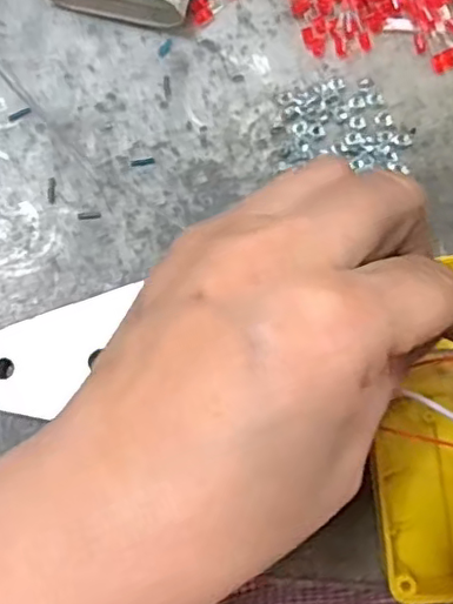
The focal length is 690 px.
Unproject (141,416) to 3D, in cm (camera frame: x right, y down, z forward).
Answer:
(-1.9, 2.4, 15.5)

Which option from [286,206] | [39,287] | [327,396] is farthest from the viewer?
[39,287]

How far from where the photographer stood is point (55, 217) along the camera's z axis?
27.9 cm

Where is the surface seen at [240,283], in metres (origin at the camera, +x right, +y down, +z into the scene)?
(0.003, -0.004, 0.150)

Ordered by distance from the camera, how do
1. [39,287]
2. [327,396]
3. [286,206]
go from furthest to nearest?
[39,287]
[286,206]
[327,396]

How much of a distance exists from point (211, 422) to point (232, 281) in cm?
3.0

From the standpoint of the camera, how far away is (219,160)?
11.36 inches

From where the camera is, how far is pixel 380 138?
0.963 feet

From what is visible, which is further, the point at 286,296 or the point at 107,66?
the point at 107,66

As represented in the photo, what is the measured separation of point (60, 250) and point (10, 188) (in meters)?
0.034

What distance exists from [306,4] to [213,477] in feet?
0.745

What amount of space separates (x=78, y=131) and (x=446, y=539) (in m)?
0.213

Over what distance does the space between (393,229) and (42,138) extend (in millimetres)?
171

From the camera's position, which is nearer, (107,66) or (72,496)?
(72,496)

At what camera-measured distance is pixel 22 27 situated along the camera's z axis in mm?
288

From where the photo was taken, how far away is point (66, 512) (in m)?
0.154

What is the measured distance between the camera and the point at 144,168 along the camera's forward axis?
285mm

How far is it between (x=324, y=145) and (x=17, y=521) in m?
0.198

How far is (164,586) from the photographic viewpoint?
151 millimetres

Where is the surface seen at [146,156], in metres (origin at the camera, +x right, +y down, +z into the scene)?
(-0.034, -0.062, 0.285)

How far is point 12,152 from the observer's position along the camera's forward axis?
28.0 centimetres

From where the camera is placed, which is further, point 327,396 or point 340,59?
point 340,59

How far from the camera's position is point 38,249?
277mm
